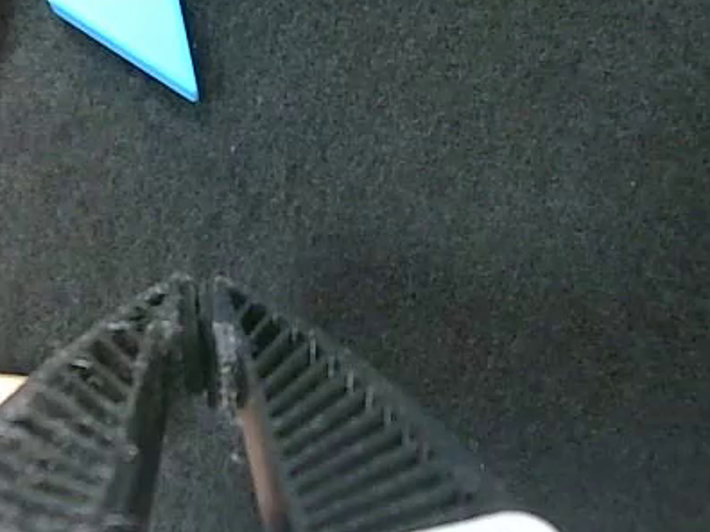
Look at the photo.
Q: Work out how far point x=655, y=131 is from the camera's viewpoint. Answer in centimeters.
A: 17.2
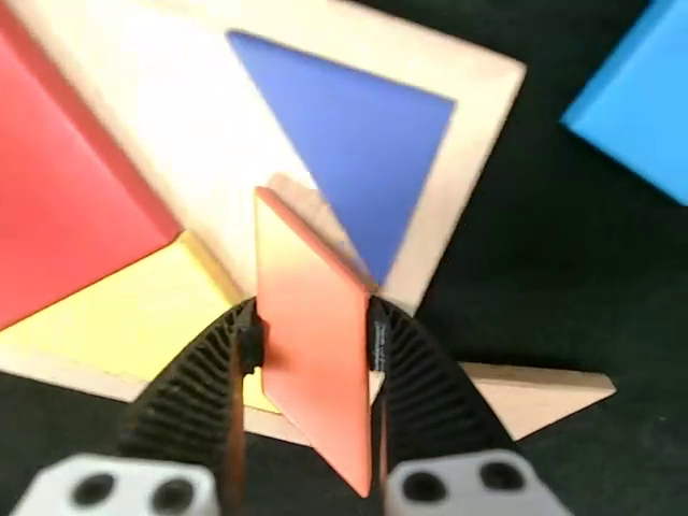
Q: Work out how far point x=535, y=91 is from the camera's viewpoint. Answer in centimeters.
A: 10.7
